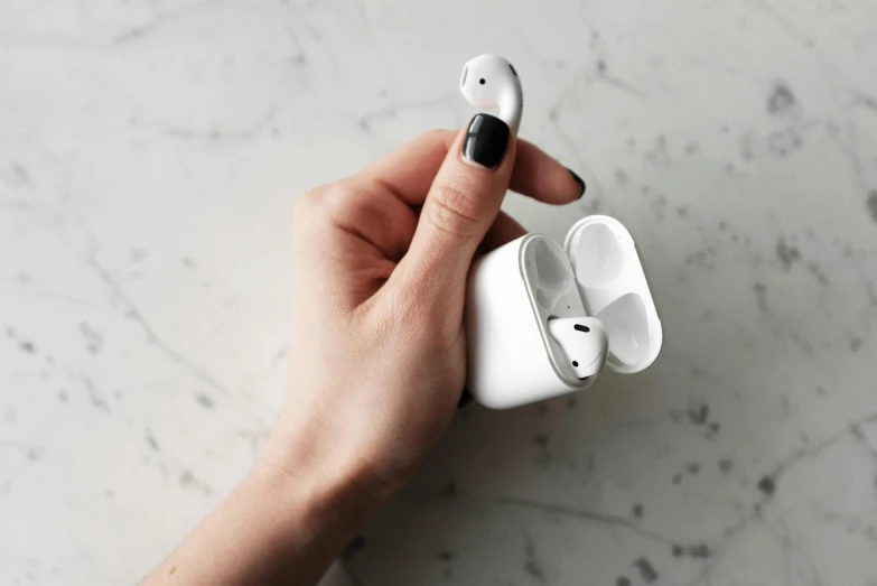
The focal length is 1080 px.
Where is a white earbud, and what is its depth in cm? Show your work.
Pixel: (494, 87)
Edge pixels: (469, 59), (520, 124)
Size in pixels = √((520 - 469)² + (124 - 59)²) = 83 px
Actual size ≈ 2.2 cm
Depth = focal length × actual size / size in pixels = 1080 × 2.2 / 83 = 28.6 cm
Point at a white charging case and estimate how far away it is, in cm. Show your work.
Pixel: (551, 294)
Edge pixels: (468, 363), (638, 260)
Size in pixels = √((638 - 468)² + (363 - 260)²) = 199 px
Actual size ≈ 5.3 cm
Depth = focal length × actual size / size in pixels = 1080 × 5.3 / 199 = 28.8 cm
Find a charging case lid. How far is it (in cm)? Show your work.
Pixel: (615, 290)
Edge pixels: (588, 216), (644, 368)
Size in pixels = √((644 - 588)² + (368 - 216)²) = 162 px
Actual size ≈ 4.3 cm
Depth = focal length × actual size / size in pixels = 1080 × 4.3 / 162 = 28.7 cm
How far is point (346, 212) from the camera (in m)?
0.318
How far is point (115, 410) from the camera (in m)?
0.341
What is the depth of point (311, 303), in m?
0.305
